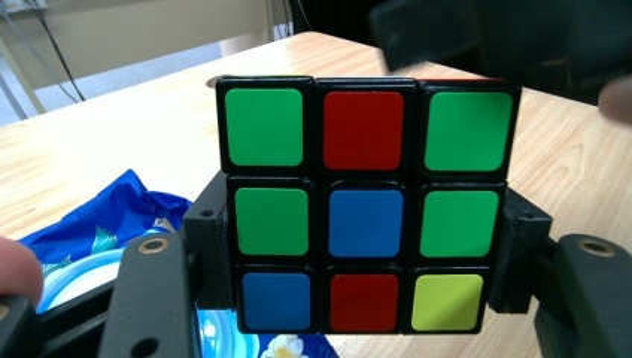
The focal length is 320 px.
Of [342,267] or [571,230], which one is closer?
[342,267]

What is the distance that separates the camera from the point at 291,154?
2.74 inches

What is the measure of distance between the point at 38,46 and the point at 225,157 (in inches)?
62.67

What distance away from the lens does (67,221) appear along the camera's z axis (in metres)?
0.204

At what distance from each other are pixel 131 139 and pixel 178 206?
173 mm

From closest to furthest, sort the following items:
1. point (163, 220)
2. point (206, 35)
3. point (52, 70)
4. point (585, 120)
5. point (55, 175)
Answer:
point (163, 220) → point (55, 175) → point (585, 120) → point (52, 70) → point (206, 35)

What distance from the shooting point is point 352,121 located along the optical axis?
0.218 ft

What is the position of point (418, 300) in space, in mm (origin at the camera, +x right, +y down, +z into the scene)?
(25, 29, 77)

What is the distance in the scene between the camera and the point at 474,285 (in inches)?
2.97

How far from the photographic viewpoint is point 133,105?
399mm

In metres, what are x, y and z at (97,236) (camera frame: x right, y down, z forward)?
(-0.140, 0.037, 0.207)

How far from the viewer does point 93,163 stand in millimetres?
305

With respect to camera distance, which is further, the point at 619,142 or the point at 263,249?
the point at 619,142

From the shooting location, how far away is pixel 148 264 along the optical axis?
0.205ft

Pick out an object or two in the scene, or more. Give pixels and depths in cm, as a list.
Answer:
- cube [364,202]: 7.1 cm

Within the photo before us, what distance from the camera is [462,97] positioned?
2.51 inches

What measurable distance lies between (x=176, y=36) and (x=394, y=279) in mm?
1756

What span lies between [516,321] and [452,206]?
0.156 meters
